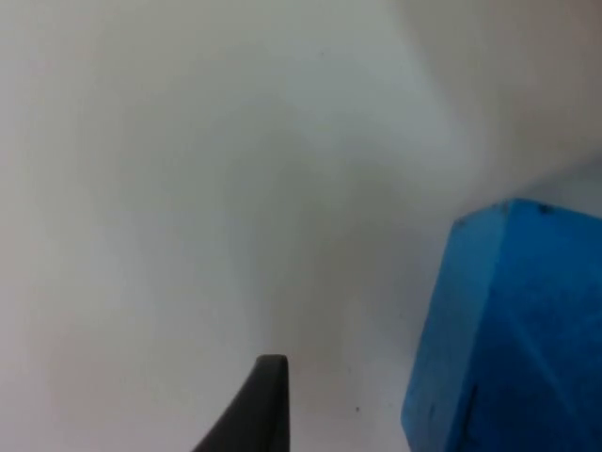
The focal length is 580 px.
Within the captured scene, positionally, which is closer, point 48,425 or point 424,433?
point 424,433

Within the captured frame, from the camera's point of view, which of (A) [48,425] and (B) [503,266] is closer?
(B) [503,266]

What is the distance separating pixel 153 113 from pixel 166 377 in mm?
66

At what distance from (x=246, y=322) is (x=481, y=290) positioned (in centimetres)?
6.5

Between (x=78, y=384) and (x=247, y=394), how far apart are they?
0.07 m

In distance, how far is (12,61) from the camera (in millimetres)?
151

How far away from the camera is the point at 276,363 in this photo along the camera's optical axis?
0.368 feet

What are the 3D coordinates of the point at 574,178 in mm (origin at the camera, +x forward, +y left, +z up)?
(138, -64, 14)

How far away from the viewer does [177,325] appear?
14.4 cm

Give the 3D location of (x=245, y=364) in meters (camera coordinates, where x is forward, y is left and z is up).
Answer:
(0.142, 0.014, -0.031)

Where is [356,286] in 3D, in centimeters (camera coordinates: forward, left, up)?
(14.1, -1.2, -1.2)

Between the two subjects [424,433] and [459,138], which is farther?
[459,138]

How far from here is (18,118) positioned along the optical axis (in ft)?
0.49

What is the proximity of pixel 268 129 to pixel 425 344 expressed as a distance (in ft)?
0.21

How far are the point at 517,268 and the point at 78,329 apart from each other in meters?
0.11

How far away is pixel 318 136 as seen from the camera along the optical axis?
144 mm

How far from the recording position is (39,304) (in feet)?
0.48

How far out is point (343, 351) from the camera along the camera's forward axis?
140 mm

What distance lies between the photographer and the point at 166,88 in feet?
0.48

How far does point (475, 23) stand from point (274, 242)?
7.3 centimetres

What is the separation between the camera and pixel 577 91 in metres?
0.14
